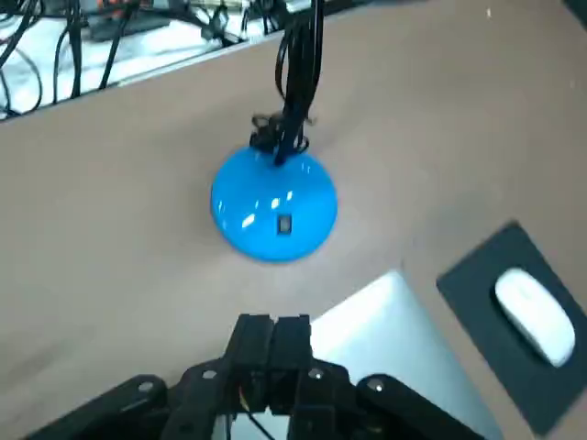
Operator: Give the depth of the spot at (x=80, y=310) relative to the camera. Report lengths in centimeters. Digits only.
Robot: 32.0
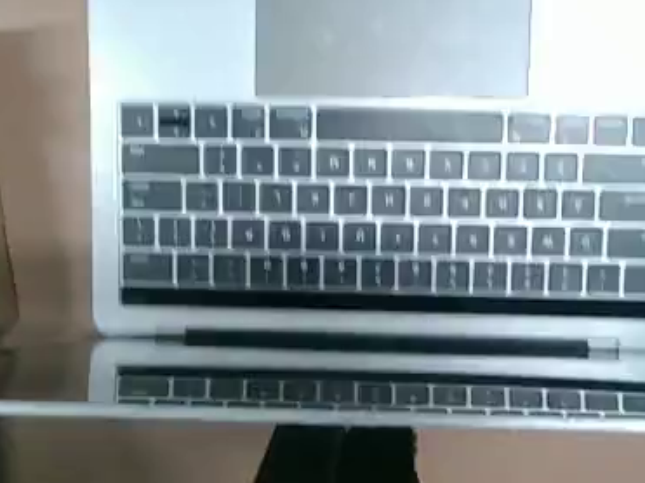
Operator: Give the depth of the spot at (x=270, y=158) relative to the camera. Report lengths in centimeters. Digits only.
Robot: 34.2
